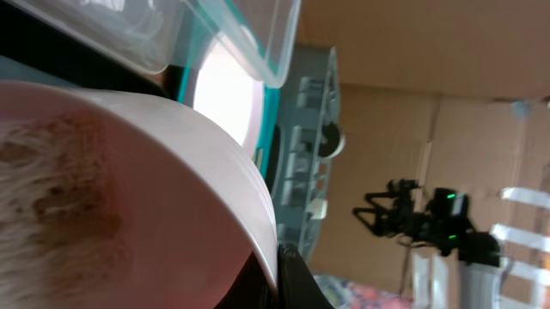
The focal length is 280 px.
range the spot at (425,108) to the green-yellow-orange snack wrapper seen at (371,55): can't see any green-yellow-orange snack wrapper
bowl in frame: yes
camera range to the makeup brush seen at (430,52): not visible
